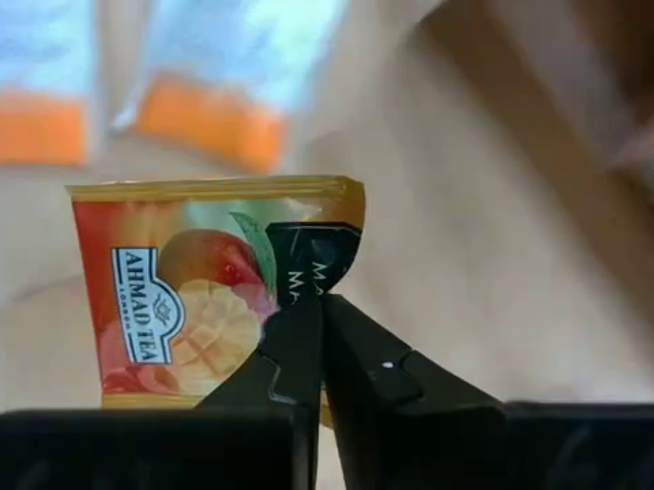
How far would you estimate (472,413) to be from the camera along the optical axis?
0.039 meters

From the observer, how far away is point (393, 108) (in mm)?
187

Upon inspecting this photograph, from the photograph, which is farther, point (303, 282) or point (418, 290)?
point (418, 290)

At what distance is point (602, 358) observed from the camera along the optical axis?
23.1 cm

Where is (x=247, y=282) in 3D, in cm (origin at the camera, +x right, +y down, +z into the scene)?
(-1.9, 0.9, 10.5)

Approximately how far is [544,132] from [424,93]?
0.061m

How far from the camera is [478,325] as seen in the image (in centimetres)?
20.8

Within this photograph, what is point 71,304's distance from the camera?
156 mm

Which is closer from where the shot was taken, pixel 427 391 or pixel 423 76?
pixel 427 391

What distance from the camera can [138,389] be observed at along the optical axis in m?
0.110

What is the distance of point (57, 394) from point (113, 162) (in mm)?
89

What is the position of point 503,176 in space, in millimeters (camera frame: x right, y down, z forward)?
(78, -31, 205)

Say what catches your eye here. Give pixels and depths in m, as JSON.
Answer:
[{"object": "orange mango tea sachet", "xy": [199, 294], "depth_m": 0.105}]

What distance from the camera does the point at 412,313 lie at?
0.649ft

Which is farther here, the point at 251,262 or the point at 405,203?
the point at 405,203

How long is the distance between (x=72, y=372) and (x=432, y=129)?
0.174 metres

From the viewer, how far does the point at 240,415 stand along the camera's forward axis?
1.37 inches
